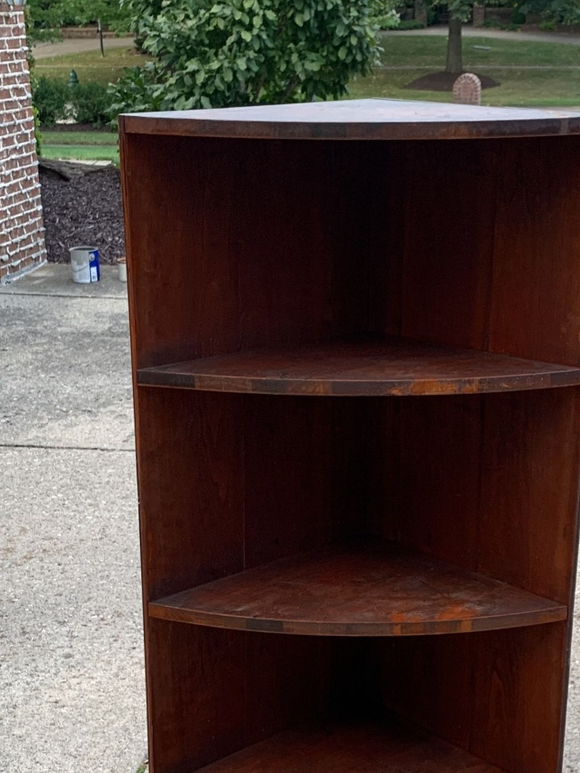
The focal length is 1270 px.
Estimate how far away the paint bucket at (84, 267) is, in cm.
1014.1
